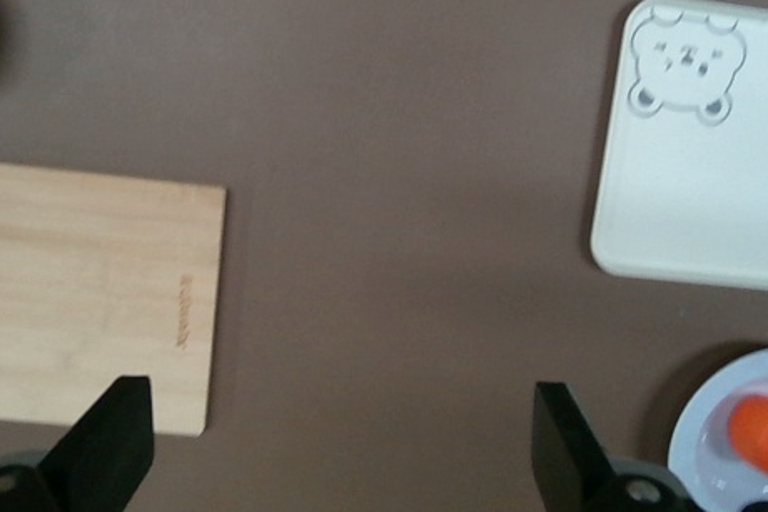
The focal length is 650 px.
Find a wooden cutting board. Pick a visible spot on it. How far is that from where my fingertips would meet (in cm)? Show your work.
Where the fingertips would meet: at (343, 418), depth ≈ 16.4 cm
Wooden cutting board: at (69, 282), depth ≈ 58.5 cm
Ahead = object depth - fingertip depth = 58.5 - 16.4 = 42.1 cm
Right of the fingertips ≈ -27.6 cm
Down from the fingertips ≈ 3.7 cm
Distance = √(ahead² + right² + down²) = √(42.1² + (-27.6)² + 3.7²) = 50.5 cm
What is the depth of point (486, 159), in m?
0.615
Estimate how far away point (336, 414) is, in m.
0.633
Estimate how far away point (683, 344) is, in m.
0.652
